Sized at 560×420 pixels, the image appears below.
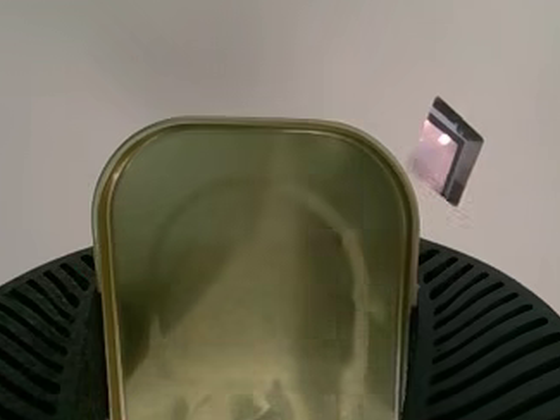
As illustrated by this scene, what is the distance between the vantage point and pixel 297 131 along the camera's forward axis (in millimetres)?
112

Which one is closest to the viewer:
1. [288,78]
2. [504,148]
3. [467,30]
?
[288,78]

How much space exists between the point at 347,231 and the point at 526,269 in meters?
0.46

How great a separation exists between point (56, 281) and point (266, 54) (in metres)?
0.24

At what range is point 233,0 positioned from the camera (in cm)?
32.5

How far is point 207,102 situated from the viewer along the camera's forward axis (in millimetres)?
324

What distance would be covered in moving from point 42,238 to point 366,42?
0.674 feet

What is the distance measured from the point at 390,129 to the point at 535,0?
0.559ft

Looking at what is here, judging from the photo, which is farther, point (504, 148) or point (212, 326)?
point (504, 148)

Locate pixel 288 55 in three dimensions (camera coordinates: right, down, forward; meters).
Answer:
(0.005, -0.079, 0.349)

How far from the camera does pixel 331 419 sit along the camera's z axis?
117mm

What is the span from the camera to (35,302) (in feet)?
0.37

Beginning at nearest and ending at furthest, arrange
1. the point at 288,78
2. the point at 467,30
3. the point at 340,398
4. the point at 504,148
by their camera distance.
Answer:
the point at 340,398, the point at 288,78, the point at 467,30, the point at 504,148

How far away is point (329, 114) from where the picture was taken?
1.226 ft

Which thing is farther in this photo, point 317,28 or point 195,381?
point 317,28

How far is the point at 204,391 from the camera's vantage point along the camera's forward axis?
0.12 meters

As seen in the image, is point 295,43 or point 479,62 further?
point 479,62

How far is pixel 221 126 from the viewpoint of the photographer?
11.3 cm

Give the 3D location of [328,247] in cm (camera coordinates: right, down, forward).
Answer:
(0.8, 0.6, 11.4)

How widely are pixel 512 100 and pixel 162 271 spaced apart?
416mm

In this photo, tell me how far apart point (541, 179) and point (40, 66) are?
39.0 cm

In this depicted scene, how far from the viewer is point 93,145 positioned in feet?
0.96

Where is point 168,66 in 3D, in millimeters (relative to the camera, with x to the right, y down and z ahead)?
(-50, -64, 309)
